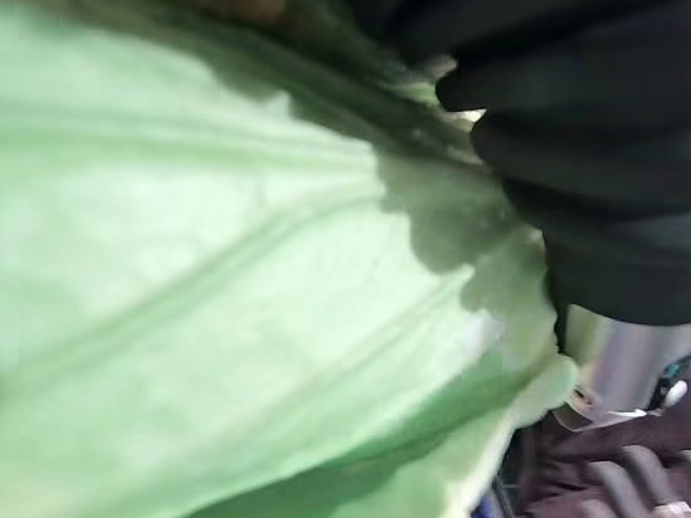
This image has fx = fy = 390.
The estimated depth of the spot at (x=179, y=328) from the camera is 61 mm.
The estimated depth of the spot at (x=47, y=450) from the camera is 55 mm.
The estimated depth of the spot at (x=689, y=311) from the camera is 75 mm.
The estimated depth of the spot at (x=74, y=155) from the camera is 60 mm.
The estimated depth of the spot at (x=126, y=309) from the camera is 59 mm.
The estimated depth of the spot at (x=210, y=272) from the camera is 63 mm.
